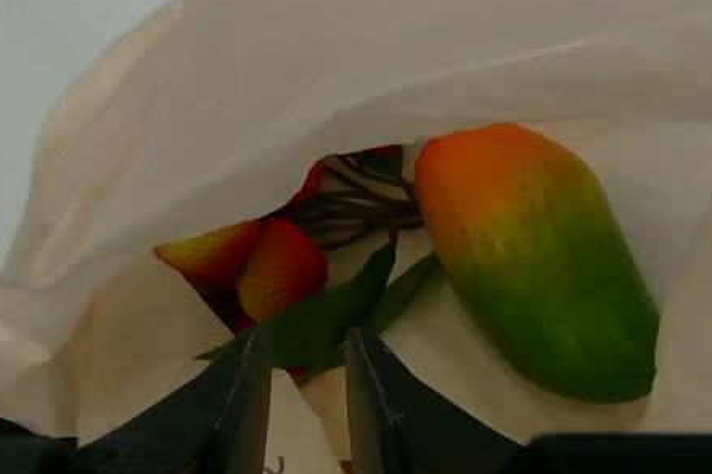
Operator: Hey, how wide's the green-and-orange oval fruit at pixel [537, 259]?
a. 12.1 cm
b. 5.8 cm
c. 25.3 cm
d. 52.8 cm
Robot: b
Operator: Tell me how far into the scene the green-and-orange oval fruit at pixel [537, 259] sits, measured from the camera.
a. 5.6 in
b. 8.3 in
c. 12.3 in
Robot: b
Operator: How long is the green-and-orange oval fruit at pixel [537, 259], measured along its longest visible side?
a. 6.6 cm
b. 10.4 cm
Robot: b
